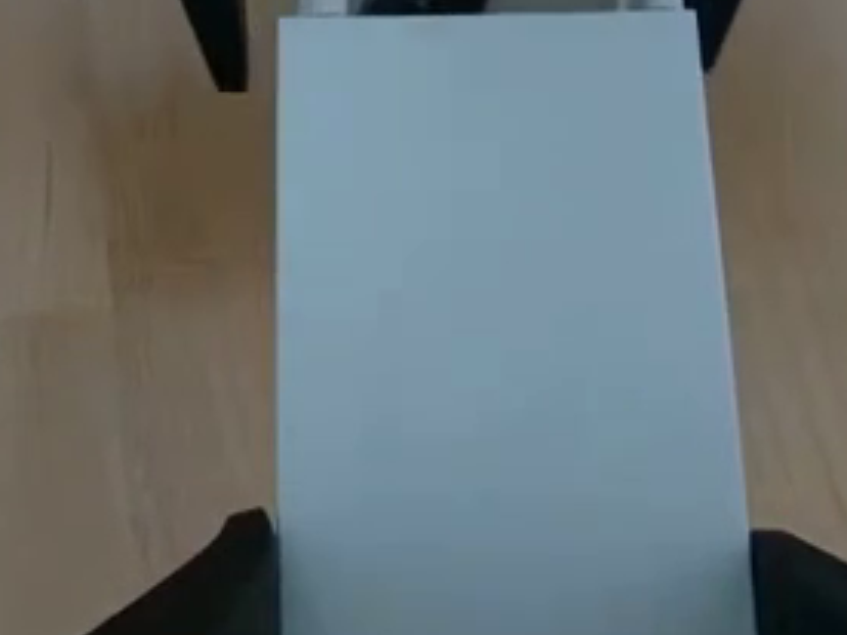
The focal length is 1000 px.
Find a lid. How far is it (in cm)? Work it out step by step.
Position in the image: (492, 400)
Opposite edges: (276, 488), (743, 479)
Size in the image = √((743 - 276)² + (488 - 479)²) = 467 px
Real size ≈ 5.1 cm
Depth = focal length × real size / size in the image = 1000 × 5.1 / 467 = 10.9 cm
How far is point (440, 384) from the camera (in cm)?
11.2
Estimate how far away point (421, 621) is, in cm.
10.5
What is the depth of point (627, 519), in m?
0.108
